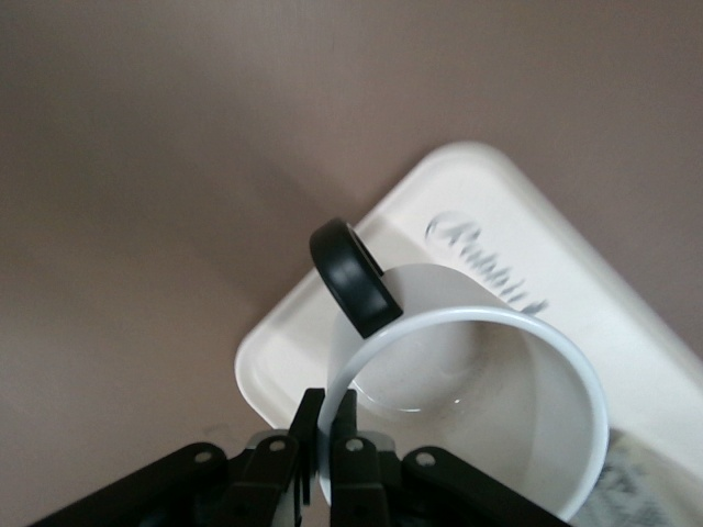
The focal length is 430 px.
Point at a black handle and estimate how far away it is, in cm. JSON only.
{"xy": [347, 268], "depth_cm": 12.5}
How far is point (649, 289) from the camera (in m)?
0.249
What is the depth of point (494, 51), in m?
0.239
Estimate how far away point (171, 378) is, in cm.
29.7
